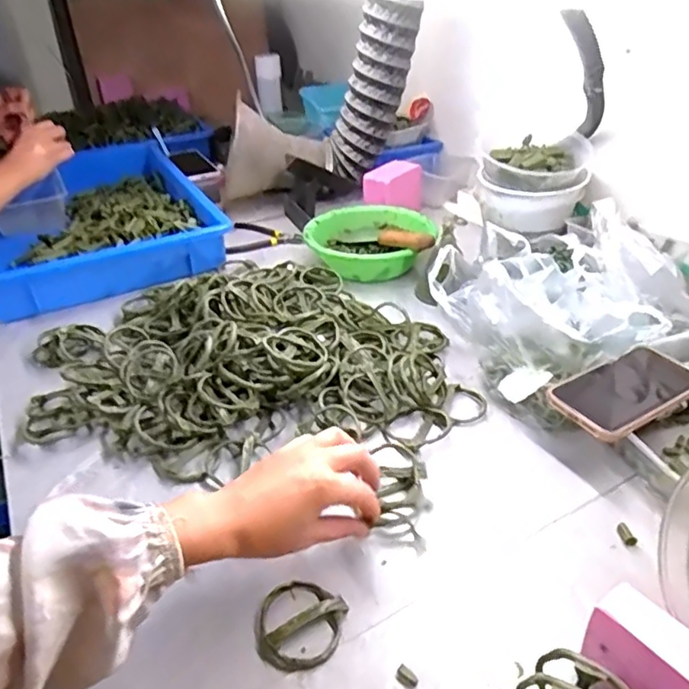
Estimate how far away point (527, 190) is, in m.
0.885
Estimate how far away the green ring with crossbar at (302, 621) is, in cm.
44.3
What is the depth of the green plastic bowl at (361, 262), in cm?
92.7
